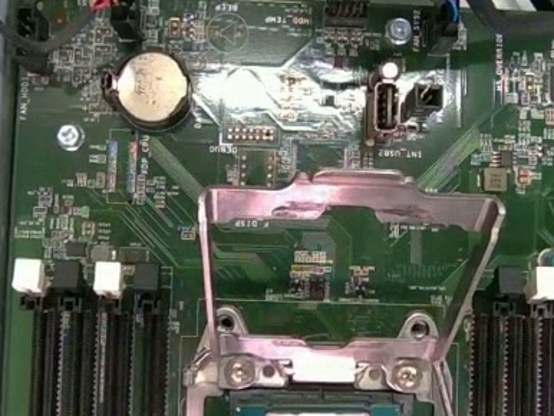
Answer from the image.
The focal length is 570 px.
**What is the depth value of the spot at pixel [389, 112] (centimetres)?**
About 15.6 centimetres

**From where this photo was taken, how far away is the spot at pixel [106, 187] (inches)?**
About 6.5 inches

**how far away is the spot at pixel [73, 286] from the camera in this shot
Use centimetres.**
About 14.3 centimetres

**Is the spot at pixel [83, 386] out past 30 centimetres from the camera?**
No

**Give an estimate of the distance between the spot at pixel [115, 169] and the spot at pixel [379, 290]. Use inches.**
About 3.3 inches

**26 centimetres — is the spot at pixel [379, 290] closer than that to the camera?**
Yes

